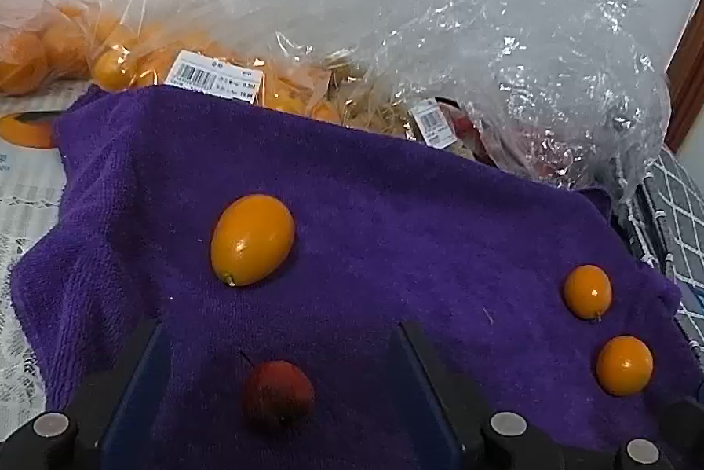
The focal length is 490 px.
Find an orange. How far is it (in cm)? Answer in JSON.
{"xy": [254, 233], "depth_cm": 19.1}
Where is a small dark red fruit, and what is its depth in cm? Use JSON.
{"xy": [276, 390], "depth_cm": 14.5}
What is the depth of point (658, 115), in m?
0.311
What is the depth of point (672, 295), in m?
0.243
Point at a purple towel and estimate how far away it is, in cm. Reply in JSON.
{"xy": [406, 230], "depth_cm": 27.1}
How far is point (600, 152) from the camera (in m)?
0.345
